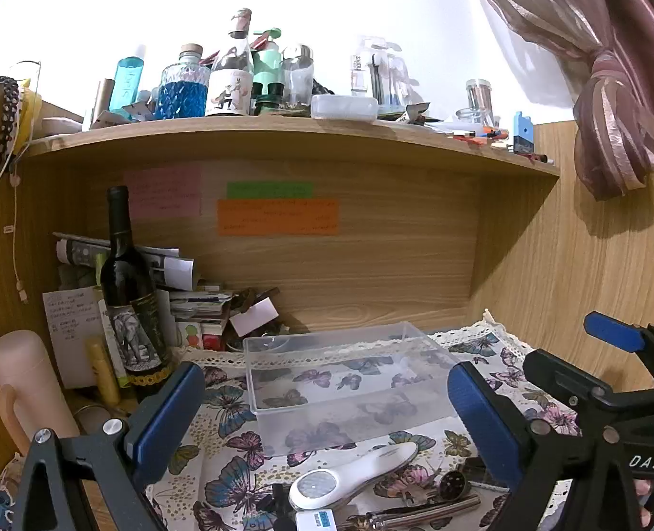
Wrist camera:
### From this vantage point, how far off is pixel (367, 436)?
291 millimeters.

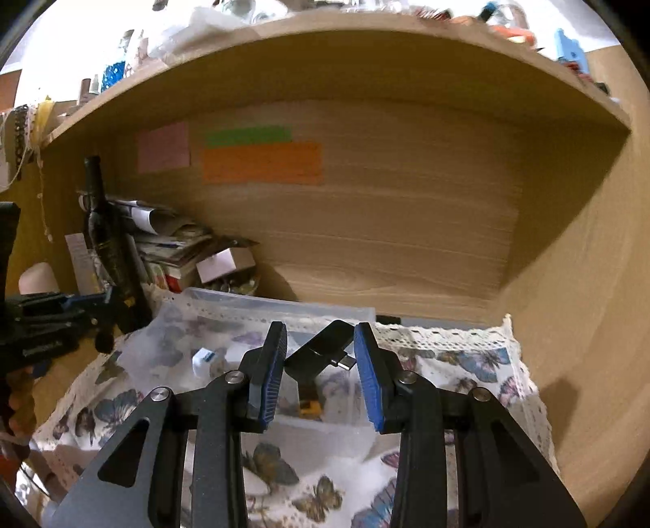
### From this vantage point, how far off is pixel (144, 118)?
292 millimeters.

